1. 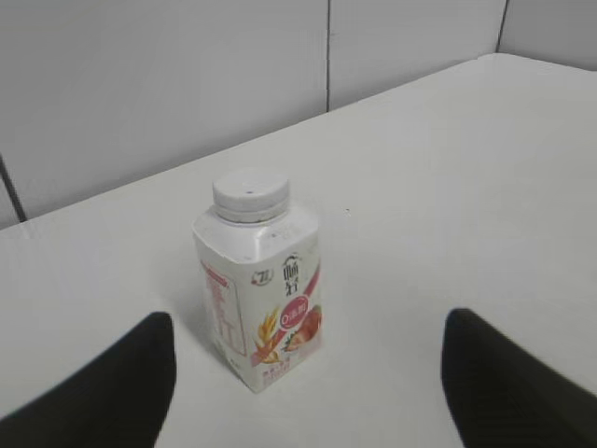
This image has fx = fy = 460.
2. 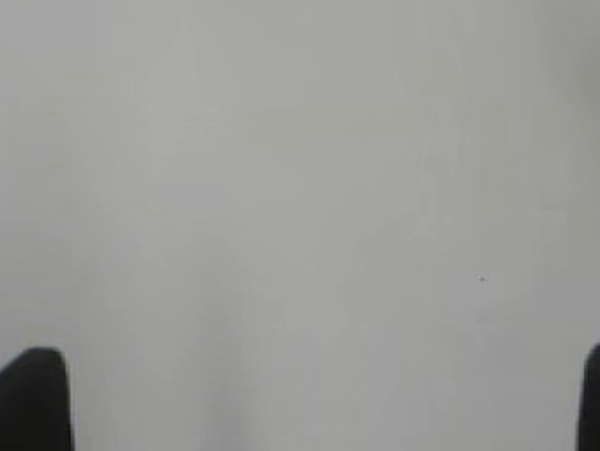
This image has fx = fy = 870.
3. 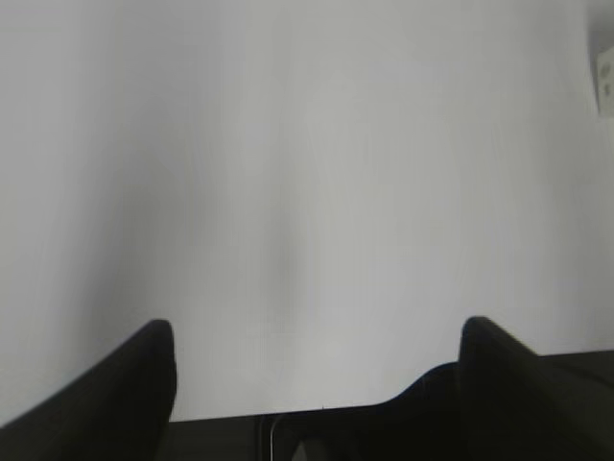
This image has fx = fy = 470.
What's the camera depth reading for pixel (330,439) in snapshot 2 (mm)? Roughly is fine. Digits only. 331
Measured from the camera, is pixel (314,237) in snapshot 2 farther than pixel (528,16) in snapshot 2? No.
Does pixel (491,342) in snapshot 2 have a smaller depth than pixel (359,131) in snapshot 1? Yes.
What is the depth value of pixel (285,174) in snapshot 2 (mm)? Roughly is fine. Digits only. 410
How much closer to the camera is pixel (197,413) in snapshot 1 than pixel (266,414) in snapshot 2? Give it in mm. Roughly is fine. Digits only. 62
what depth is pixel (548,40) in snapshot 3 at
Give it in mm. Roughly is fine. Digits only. 337
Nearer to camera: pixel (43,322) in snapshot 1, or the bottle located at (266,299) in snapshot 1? bottle located at (266,299) in snapshot 1
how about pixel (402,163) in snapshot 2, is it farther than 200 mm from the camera Yes.
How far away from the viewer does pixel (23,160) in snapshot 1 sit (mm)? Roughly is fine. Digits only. 449
